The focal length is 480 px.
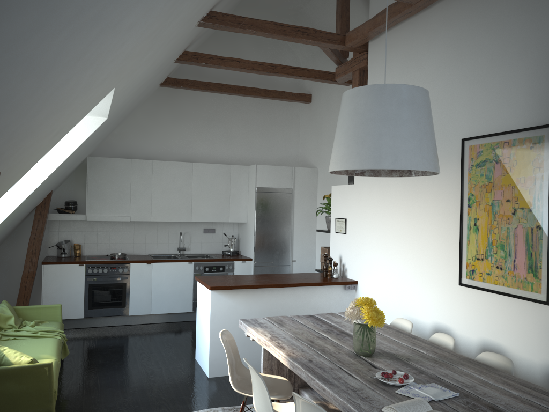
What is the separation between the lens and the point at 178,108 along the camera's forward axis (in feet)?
25.0

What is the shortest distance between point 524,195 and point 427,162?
990mm

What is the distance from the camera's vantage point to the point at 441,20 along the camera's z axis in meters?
4.14

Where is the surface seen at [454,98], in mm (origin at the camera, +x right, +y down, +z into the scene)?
(1500, -892, 3965)

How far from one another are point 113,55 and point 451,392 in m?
2.51

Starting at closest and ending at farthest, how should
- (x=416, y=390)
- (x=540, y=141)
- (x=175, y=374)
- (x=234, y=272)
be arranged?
(x=416, y=390), (x=540, y=141), (x=175, y=374), (x=234, y=272)

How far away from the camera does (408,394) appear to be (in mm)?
2405

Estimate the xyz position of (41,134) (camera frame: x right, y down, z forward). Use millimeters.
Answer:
(-1308, -402, 2670)

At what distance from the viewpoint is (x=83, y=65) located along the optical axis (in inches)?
86.2

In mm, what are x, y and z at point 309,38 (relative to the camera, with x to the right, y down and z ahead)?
(372, -1773, 5032)

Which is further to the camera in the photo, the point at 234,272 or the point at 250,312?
the point at 234,272

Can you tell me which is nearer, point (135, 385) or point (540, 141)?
point (540, 141)

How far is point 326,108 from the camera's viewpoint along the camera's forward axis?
24.6 ft

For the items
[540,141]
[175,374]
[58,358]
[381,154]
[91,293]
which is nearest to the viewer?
[381,154]

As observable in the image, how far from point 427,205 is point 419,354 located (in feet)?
5.10

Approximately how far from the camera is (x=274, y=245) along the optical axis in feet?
24.3

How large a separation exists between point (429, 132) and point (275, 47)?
5933 millimetres

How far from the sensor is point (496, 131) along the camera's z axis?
11.6ft

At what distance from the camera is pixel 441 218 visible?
4.07 meters

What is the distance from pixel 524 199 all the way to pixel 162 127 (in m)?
5.64

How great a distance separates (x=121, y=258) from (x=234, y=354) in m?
3.82

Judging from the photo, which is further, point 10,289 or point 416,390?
point 10,289

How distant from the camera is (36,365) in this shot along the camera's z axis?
3.24m
